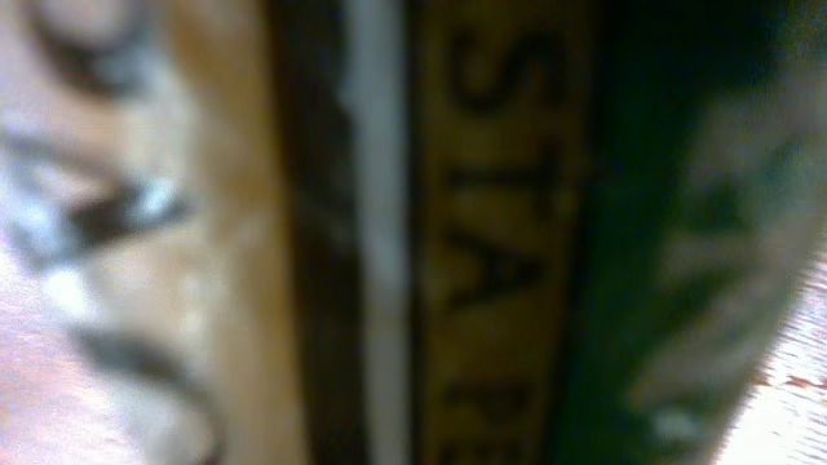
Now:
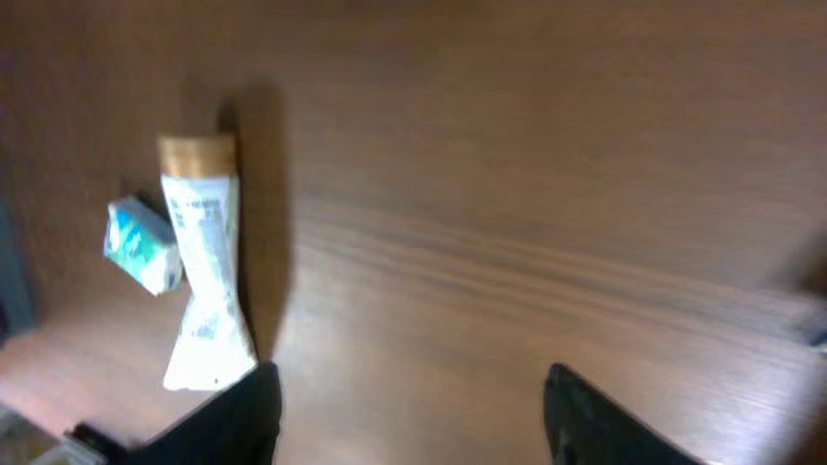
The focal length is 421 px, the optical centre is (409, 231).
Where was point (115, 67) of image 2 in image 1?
out of view
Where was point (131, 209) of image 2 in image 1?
out of view
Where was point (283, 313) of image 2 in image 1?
out of view
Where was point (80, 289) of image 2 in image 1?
out of view
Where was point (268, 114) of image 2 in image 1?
out of view
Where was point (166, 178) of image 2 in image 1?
out of view
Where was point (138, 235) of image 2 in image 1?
out of view
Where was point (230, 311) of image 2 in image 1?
out of view
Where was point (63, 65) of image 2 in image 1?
out of view
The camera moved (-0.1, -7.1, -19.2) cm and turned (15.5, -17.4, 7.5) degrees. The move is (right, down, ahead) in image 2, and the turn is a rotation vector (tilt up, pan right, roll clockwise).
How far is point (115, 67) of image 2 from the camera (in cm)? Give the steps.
Same point in image 1: out of view, so can't triangulate
Depth ≈ 35.7 cm
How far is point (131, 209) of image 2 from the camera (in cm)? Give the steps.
Same point in image 1: out of view, so can't triangulate
Depth ≈ 35.5 cm
